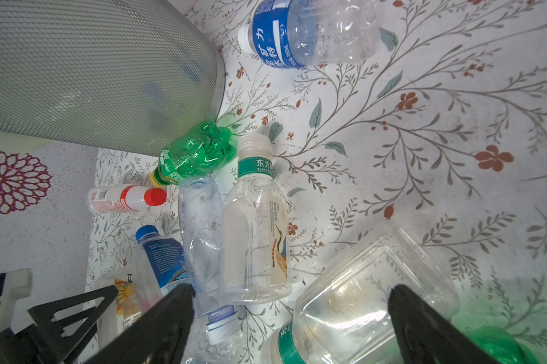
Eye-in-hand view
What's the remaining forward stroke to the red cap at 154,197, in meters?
Close to 0.255 meters.
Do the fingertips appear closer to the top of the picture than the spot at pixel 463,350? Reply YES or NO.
YES.
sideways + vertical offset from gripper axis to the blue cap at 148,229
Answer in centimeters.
It's 23.4 centimeters left and 12.6 centimeters down in the gripper's frame.
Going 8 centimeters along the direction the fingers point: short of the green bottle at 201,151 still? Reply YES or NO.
YES
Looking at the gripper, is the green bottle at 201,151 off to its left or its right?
It's left for the green bottle at 201,151.
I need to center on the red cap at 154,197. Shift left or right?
That's left.
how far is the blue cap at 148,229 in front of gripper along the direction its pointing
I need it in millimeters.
Estimated 200 millimeters.
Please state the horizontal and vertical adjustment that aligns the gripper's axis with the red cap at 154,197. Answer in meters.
Aligning the claw with the red cap at 154,197 in the gripper's own frame takes 0.252 meters left and 0.103 meters down.
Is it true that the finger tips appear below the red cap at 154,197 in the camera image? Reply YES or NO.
YES.
